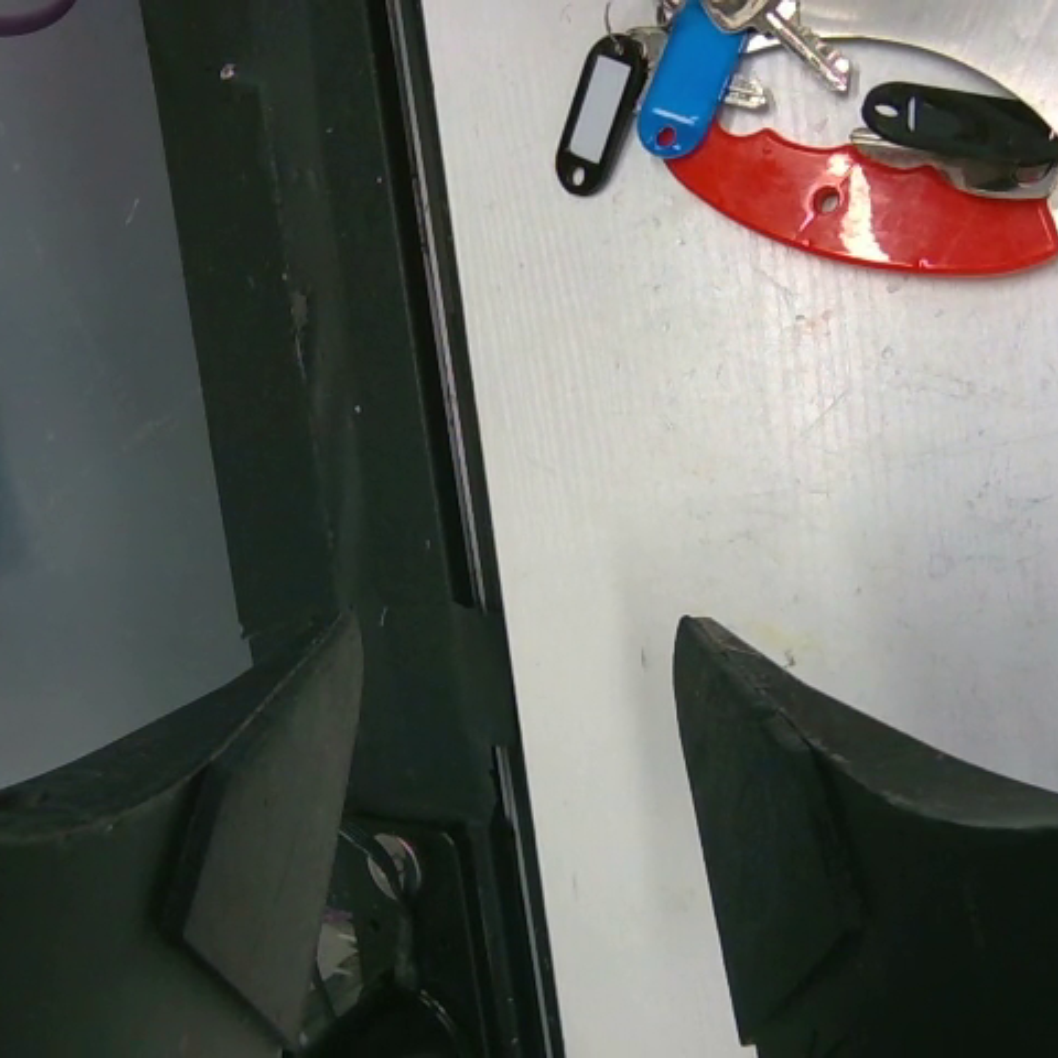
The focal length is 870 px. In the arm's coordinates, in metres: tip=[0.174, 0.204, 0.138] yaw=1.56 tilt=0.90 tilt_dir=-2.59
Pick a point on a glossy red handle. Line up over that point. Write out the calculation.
Glossy red handle: at (836, 203)
Where the gripper would land: (774, 532)
Gap right in the image ≈ 0.015 m
Gap up in the image ≈ 0.094 m
Image right, in the arm's axes = (cos(yaw), sin(yaw)) = (cos(1.56), sin(1.56)) = (0.011, 1.000)
Image up, in the arm's axes = (-sin(yaw), cos(yaw)) = (-1.000, 0.011)
Move = gap right · image right + gap up · image up = 0.015 · (0.011, 1.000) + 0.094 · (-1.000, 0.011) = (-0.094, 0.016) m
Goal = tip + move = (0.174, 0.204) + (-0.094, 0.016) = (0.080, 0.220) m
Length of the move = √((-0.094)² + 0.016²) = 0.095 m
Lined up already (within 0.02 m)? 0.095 ≥ 0.02, so no
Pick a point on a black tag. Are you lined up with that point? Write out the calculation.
Black tag: at (616, 71)
Where the gripper would land: (774, 532)
Gap right in the image ≈ -0.055 m
Gap up in the image ≈ 0.142 m
Image right, in the arm's axes = (cos(yaw), sin(yaw)) = (cos(1.56), sin(1.56)) = (0.011, 1.000)
Image up, in the arm's axes = (-sin(yaw), cos(yaw)) = (-1.000, 0.011)
Move = gap right · image right + gap up · image up = -0.055 · (0.011, 1.000) + 0.142 · (-1.000, 0.011) = (-0.143, -0.053) m
Goal = tip + move = (0.174, 0.204) + (-0.143, -0.053) = (0.031, 0.151) m
Length of the move = √((-0.143)² + (-0.053)²) = 0.153 m
Lined up (within 0.02 m)? 0.153 ≥ 0.02, so no
